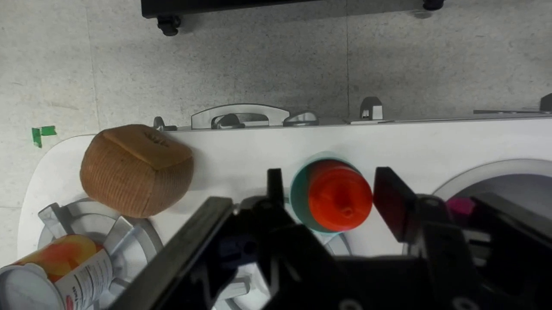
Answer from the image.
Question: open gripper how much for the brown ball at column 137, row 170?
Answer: 0.076 m

